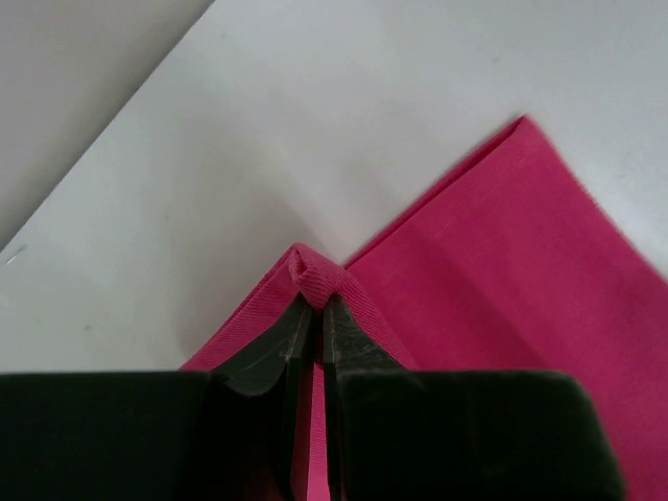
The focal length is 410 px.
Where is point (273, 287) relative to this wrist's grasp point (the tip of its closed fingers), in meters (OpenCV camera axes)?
(-0.028, 0.001, 0.072)

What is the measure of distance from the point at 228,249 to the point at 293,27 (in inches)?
4.78

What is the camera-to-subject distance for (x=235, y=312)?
9.08 inches

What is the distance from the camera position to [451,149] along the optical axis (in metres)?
0.202

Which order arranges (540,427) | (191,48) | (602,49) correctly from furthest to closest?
(191,48) → (602,49) → (540,427)

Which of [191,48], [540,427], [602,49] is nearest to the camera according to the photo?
[540,427]

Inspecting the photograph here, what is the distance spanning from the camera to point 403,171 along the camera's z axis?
0.679 feet

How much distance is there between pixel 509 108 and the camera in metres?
0.194

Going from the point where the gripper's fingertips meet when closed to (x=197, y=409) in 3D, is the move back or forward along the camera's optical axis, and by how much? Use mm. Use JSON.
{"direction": "back", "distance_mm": 115}

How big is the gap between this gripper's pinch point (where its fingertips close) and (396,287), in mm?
74

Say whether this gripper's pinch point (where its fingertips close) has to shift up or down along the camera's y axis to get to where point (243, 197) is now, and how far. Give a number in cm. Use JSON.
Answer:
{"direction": "up", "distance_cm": 4.8}

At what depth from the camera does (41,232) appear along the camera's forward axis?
0.812ft

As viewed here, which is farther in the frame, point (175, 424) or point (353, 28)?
point (353, 28)

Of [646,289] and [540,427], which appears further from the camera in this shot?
[646,289]

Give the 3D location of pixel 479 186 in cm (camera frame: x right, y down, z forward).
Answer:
(7.0, -3.4, 19.9)

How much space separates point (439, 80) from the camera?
19.8cm

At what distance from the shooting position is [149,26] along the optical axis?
0.679ft

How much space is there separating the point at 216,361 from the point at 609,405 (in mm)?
205

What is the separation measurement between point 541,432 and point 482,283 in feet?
0.605

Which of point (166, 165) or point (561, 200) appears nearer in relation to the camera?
point (561, 200)

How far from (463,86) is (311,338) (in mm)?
148

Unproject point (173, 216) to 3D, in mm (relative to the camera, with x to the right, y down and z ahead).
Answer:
(-93, -23, 232)

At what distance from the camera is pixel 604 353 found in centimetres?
19.8

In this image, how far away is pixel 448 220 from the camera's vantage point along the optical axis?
0.205 meters

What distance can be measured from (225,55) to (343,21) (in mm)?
64

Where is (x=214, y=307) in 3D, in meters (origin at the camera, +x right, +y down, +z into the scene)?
(-0.070, 0.029, 0.235)

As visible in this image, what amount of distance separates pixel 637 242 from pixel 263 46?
0.209 m
